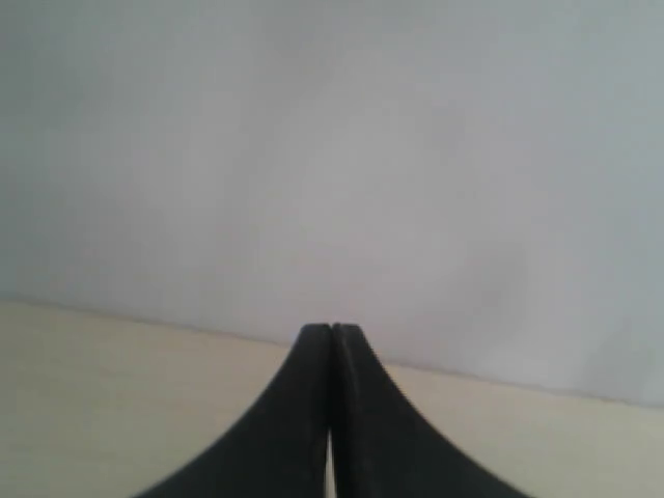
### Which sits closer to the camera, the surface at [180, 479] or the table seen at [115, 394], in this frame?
The surface at [180, 479]

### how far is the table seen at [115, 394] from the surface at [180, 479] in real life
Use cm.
About 56.1 cm

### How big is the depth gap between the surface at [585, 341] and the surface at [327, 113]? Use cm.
About 20.4 cm

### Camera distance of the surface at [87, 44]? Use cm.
About 52.2 cm

